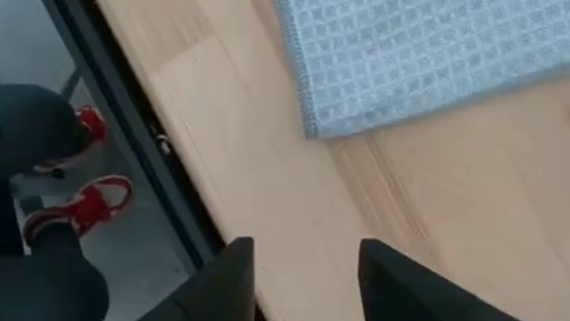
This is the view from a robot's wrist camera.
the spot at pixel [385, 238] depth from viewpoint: 8.7 inches
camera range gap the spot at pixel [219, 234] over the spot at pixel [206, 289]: 6.7 inches
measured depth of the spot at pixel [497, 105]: 7.9 inches
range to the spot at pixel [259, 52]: 8.8 inches
